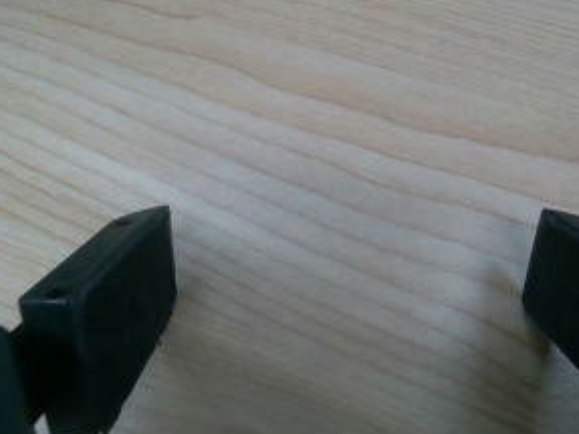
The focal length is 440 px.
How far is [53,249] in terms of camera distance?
0.110m

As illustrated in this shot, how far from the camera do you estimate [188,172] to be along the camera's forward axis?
0.119 m

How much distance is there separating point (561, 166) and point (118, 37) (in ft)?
0.458

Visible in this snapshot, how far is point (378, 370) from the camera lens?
9.4 centimetres

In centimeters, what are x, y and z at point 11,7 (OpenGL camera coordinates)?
(-9.5, 7.2, -15.2)

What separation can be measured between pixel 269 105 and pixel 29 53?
0.081 metres

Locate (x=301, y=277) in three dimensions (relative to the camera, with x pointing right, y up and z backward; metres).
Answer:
(0.003, -0.014, -0.104)

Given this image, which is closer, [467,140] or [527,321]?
[527,321]

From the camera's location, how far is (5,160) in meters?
0.123

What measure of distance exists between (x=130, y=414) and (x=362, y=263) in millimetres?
60

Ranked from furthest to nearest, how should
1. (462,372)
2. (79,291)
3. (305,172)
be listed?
(305,172) > (462,372) > (79,291)

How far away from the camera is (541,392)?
9.0cm

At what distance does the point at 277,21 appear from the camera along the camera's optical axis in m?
0.144

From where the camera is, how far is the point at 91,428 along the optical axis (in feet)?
0.213

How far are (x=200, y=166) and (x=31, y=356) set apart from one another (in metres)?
0.068

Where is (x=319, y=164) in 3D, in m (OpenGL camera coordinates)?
(0.008, 0.014, -0.118)

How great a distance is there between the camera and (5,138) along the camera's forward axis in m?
0.127

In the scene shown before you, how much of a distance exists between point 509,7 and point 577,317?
0.115 m

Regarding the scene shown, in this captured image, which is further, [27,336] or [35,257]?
[35,257]

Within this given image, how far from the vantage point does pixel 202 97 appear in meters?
0.131

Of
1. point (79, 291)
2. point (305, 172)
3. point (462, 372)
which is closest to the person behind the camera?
point (79, 291)
